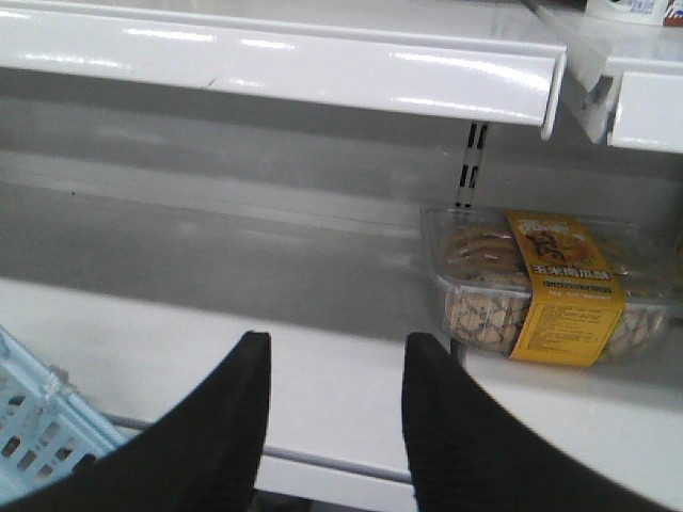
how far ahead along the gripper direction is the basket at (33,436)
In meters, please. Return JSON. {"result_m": 0.190}
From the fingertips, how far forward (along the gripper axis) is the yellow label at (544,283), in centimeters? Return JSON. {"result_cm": 29.2}
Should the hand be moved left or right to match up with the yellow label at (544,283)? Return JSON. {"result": "right"}
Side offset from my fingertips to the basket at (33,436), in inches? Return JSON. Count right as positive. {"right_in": -8.2}
